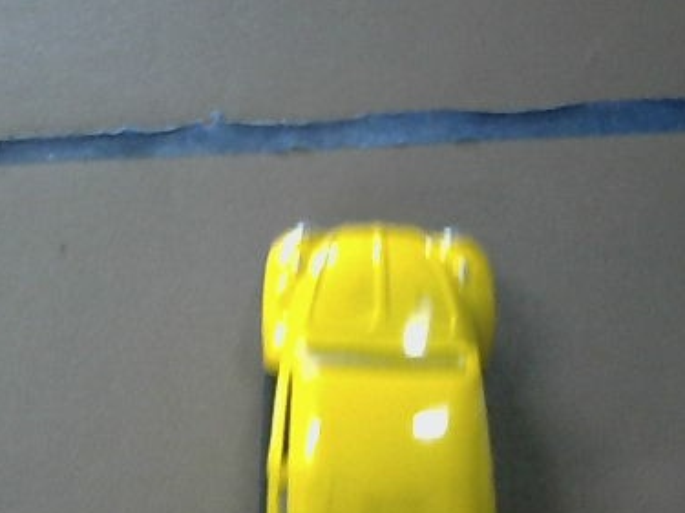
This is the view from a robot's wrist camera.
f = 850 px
the spot at pixel (218, 466) depth estimate (cm): 17.8
Euclidean the spot at pixel (397, 247)–the spot at pixel (355, 221) (cm): 3.3
the spot at pixel (218, 466) / the spot at pixel (508, 504) distance (cm): 6.1
